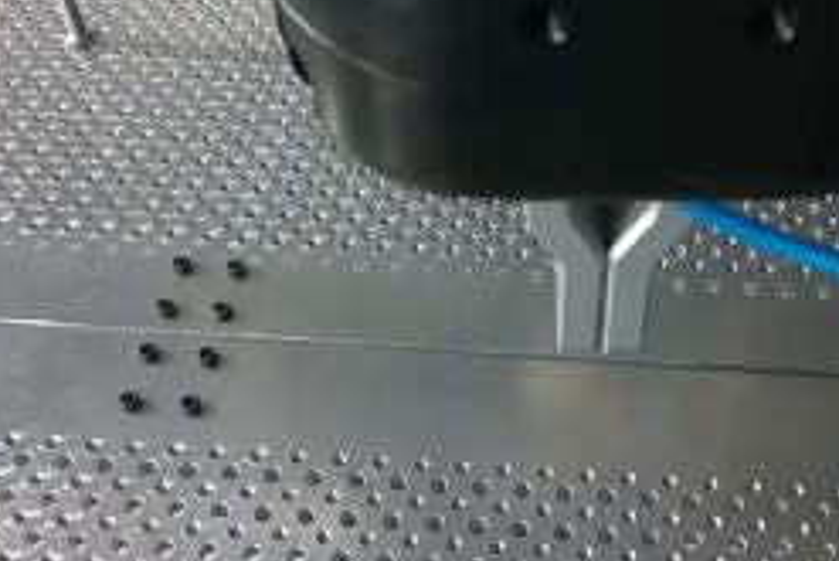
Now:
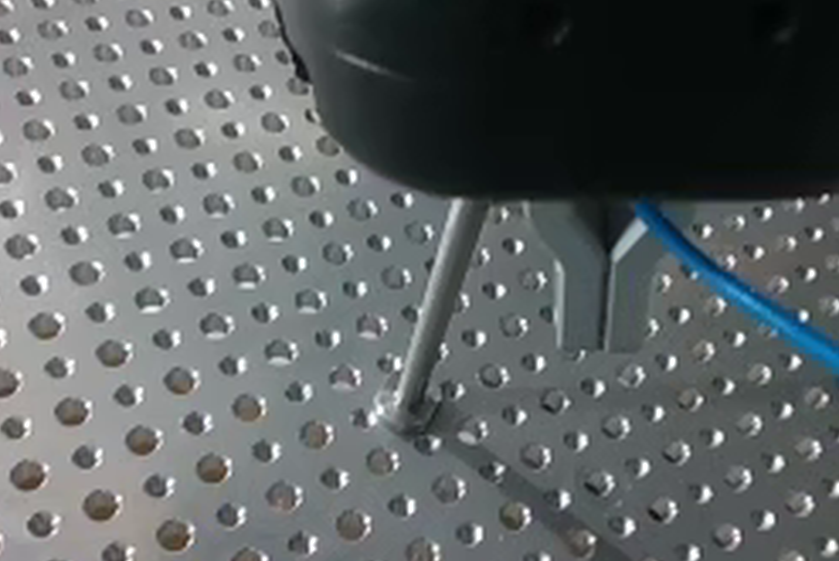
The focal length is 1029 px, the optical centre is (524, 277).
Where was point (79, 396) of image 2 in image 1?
out of view
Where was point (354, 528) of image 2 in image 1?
out of view
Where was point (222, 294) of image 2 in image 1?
out of view
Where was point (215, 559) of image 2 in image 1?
out of view
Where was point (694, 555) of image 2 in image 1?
out of view
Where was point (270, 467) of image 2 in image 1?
out of view
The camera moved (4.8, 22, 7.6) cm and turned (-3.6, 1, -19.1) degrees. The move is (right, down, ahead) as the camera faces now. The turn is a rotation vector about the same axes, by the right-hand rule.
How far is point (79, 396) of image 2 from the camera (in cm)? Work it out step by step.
Match in image 1: out of view, so can't triangulate
Estimated depth: about 27.8 cm
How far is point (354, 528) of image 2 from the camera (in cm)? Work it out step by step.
Match in image 1: out of view, so can't triangulate
Estimated depth: about 27.8 cm
